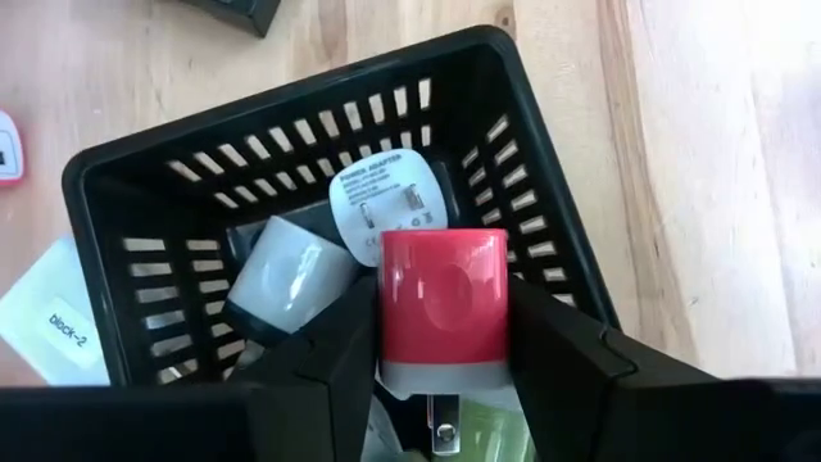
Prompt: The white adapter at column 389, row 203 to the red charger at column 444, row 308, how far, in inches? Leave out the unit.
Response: 1.5

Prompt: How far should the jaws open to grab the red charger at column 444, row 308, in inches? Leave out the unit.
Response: 1.1

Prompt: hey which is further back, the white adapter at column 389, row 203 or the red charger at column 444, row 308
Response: white adapter

